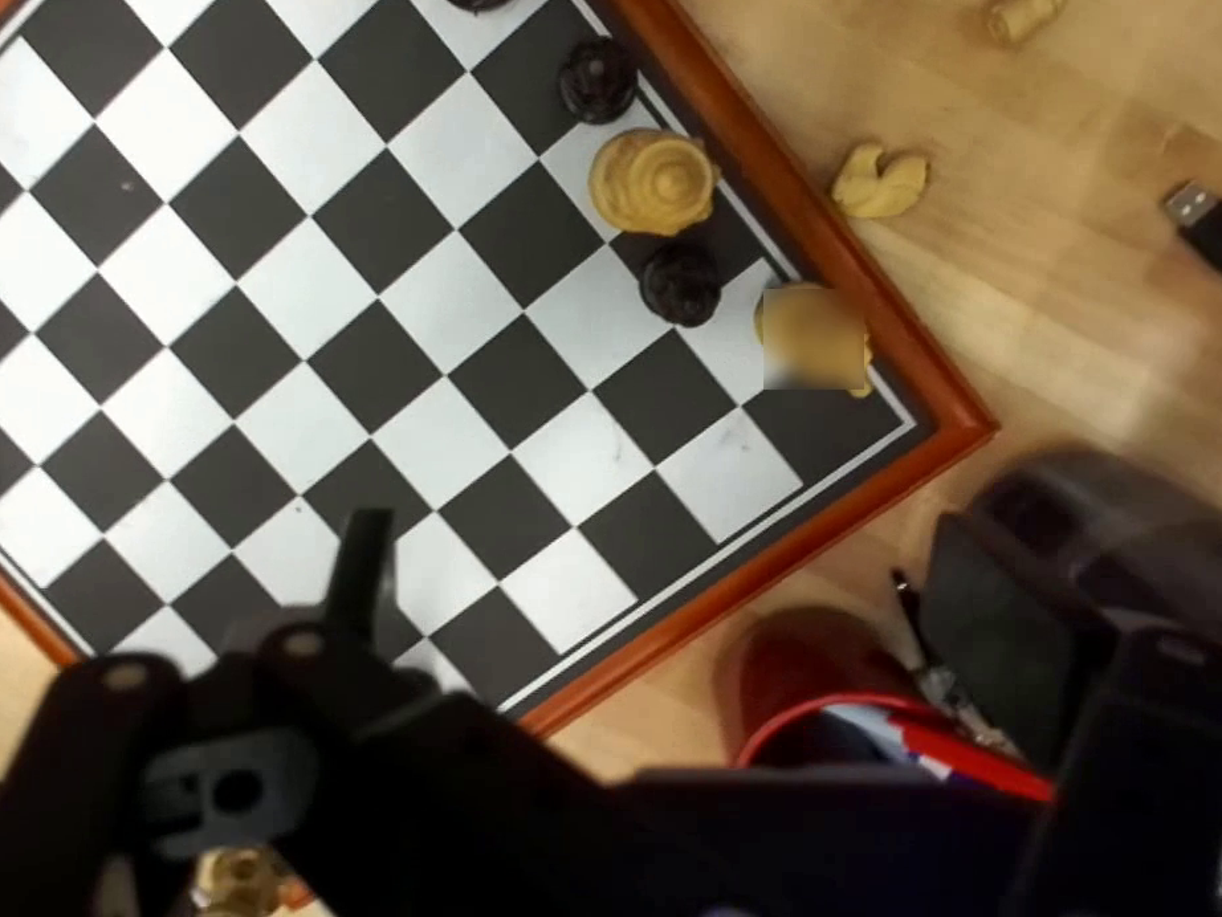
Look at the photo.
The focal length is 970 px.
Check whether the width of the black pawn near <599, 73> is under 5 centimeters.
Yes.
Work out which of the board near <223, 259> and the black pawn near <599, 73> is closer to the camera. Answer in a sentence.
The black pawn is the nearer one.
